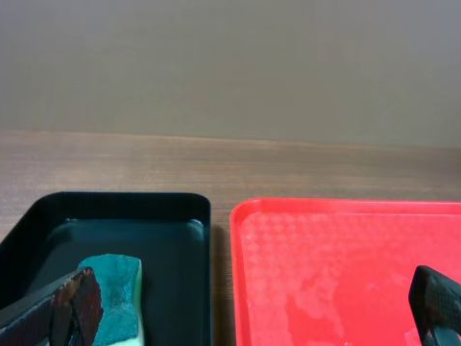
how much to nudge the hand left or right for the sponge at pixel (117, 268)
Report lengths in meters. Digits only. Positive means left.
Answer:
+0.121
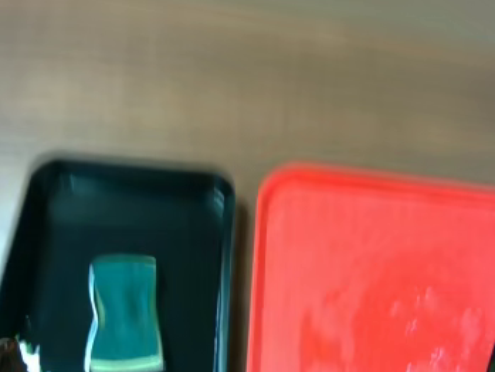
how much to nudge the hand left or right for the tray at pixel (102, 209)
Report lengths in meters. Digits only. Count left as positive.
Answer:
+0.150
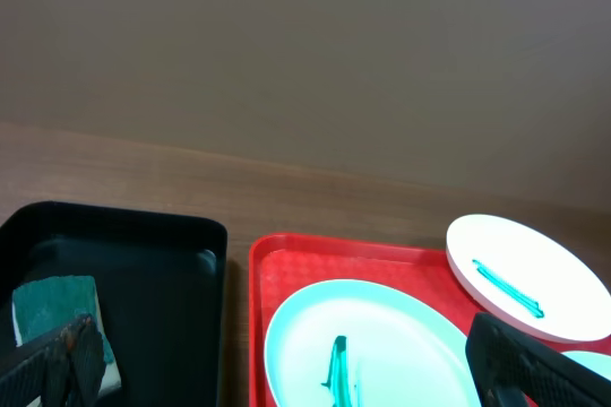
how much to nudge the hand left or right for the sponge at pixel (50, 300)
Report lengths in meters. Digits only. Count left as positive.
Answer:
+0.165
